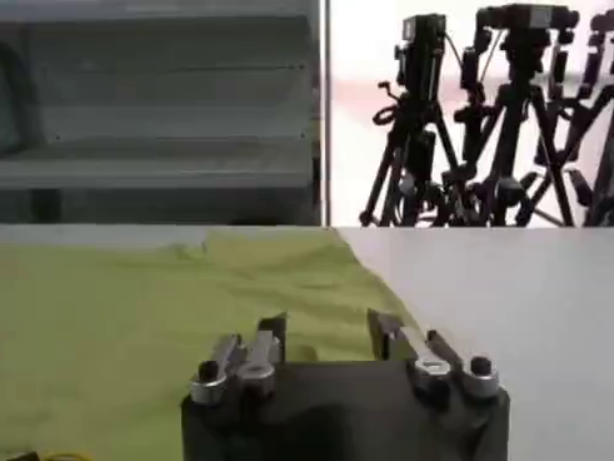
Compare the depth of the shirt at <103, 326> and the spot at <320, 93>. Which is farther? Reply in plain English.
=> When the shirt at <103, 326> and the spot at <320, 93> are compared by camera distance, the farther is the spot at <320, 93>.
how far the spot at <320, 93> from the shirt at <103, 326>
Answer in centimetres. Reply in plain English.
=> The shirt at <103, 326> lies at a distance from the spot at <320, 93> of about 62.3 cm.
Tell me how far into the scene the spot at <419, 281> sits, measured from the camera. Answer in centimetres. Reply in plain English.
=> Along the camera's viewing axis, the spot at <419, 281> is 37.3 cm out.
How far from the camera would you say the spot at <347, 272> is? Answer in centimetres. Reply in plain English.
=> The distance between the lens and the spot at <347, 272> is 38.7 cm.
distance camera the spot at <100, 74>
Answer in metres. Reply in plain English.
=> Seen from the camera, the spot at <100, 74> lies at a depth of 1.271 m.
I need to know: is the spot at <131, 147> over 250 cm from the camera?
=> No
